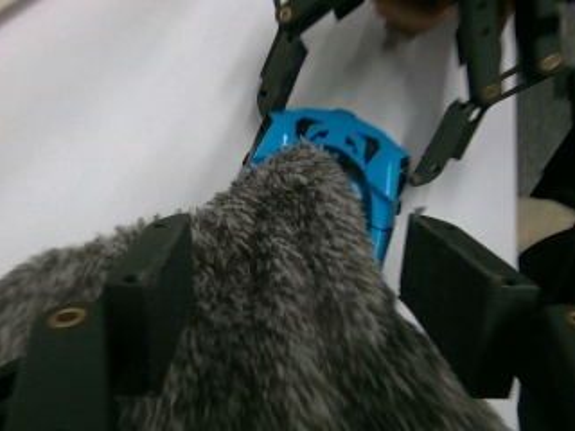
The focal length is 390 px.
(1) Compute the depth of the car at x=369, y=157 in camera coordinates.
Solution: 0.169m
(2) distance camera the spot at x=168, y=114
Solution: 0.202m
(3) Is the spot at x=117, y=327 in front of the spot at x=58, y=112, as seen from the camera? True or false?
Solution: true
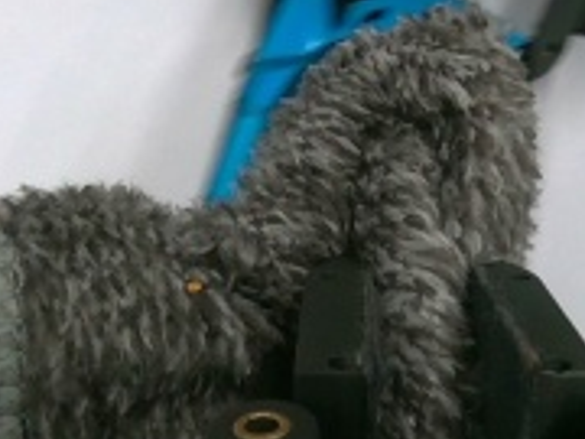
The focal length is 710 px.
(4) Compute the depth of the car at x=316, y=14 in camera coordinates.
Solution: 0.175m
(5) distance camera the spot at x=310, y=177
Solution: 0.116m
(6) Is the spot at x=212, y=66 in front of the cloth at x=398, y=203, as seen from the camera? True or false?
Solution: false
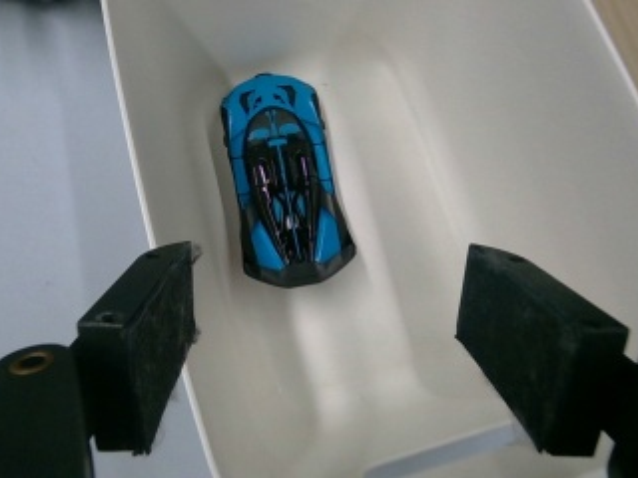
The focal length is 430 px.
(7) Compute the depth of the blue toy car at x=284, y=192 in camera coordinates.
Solution: 0.266m
(8) distance camera the spot at x=555, y=415
Solution: 0.073m
(9) Is the spot at x=252, y=180 in front of the spot at x=547, y=379, as seen from the camera? True or false?
Solution: false
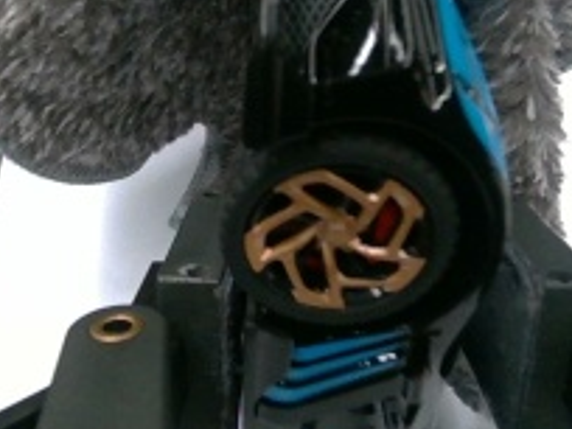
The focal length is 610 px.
(10) Compute the depth of the grey cloth at x=119, y=15 in camera coordinates.
Solution: 0.096m
(11) distance camera the spot at x=368, y=374
Solution: 0.081m
(12) Is the spot at x=564, y=211 in front of the spot at x=239, y=340, as seen from the camera? True or false?
Solution: false
